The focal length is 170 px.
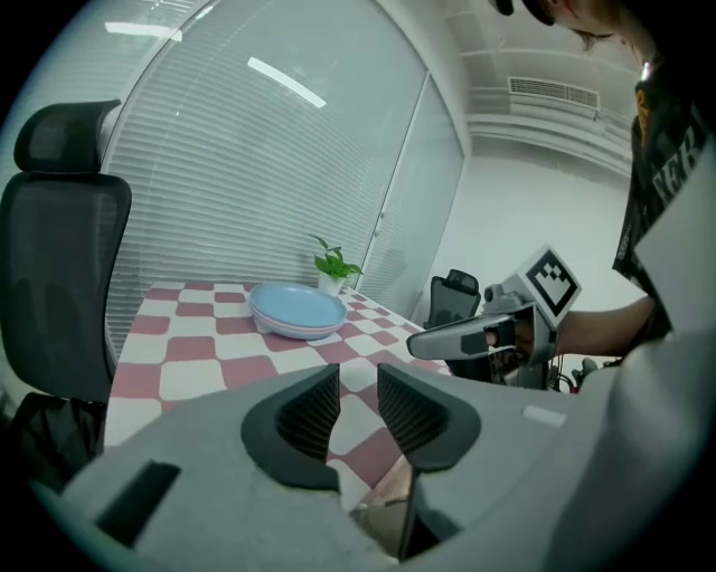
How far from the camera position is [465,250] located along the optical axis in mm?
1612

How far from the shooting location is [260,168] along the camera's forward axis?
43.0cm

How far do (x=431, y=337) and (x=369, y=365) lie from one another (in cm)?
22.2

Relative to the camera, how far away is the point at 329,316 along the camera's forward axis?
0.48 meters

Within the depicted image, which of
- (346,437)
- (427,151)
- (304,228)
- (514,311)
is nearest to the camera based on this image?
(514,311)

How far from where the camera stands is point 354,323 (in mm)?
516

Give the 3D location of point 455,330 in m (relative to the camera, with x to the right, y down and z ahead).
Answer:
(0.095, 0.046, 0.149)

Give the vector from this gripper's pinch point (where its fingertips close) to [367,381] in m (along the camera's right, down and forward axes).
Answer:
(0.009, 0.133, 0.181)

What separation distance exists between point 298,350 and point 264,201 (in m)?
0.48

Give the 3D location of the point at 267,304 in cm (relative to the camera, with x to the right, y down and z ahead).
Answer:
(-23.5, 5.5, 40.5)

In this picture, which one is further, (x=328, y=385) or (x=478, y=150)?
(x=478, y=150)

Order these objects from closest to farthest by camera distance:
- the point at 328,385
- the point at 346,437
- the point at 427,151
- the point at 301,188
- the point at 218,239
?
the point at 328,385, the point at 346,437, the point at 218,239, the point at 301,188, the point at 427,151

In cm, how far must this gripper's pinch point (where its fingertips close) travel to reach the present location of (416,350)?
8.0

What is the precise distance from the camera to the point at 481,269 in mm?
1531

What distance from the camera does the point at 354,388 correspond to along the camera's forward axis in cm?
26.6

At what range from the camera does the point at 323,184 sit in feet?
2.00

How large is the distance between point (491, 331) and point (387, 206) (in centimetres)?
88.9

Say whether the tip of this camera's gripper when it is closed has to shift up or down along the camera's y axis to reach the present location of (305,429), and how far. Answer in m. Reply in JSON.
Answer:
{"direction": "down", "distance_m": 0.025}

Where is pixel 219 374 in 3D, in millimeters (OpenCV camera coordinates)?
(-206, 137, 190)

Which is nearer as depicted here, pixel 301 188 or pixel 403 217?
pixel 301 188

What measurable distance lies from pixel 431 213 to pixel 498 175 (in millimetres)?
1199

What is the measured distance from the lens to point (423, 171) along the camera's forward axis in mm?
1036

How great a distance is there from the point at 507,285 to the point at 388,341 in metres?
0.36

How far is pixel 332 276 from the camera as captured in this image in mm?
597

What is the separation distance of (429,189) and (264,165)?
3.869 ft

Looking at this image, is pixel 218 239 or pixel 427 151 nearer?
pixel 218 239

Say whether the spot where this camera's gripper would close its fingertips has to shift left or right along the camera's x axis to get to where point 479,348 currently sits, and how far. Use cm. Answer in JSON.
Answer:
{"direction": "right", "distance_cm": 10.7}
